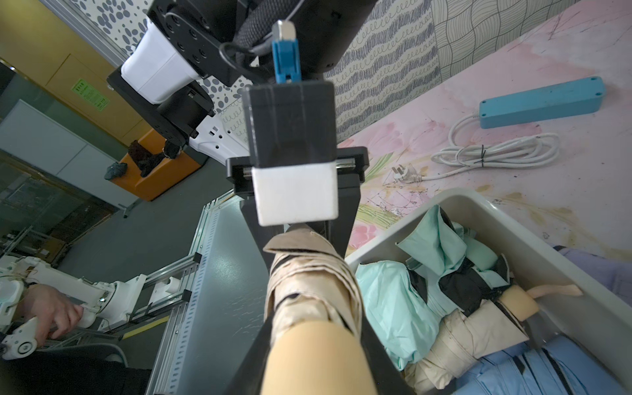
the spot at column 544, row 197 camera depth: 14 inches
distant one of the spot at column 416, row 298, the spot at column 123, row 34: the spot at column 123, row 34
the spot at column 501, row 37 camera depth: 23 inches
deeper of the spot at column 239, row 295 and the spot at column 312, row 88: the spot at column 239, row 295
